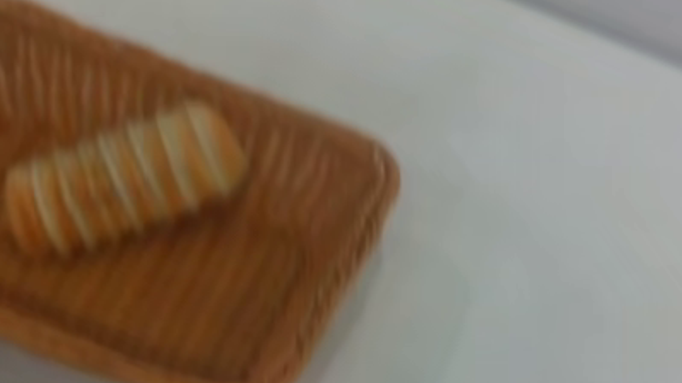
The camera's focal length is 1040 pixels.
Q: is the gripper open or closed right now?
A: i can't tell, because no part of the gripper is visible in this photo.
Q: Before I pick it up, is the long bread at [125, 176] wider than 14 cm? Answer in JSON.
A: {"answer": false}
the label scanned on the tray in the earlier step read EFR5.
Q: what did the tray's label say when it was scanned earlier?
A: it said EFR5
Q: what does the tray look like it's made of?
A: it seems to be made of wood, or something with a wood-like look.
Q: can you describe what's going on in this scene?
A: a striped, golden-brown item that looks like a bread roll or pastry is lying on a brown tray. the tray sits on a plain whitish surface, and the whole picture is pretty blurry.
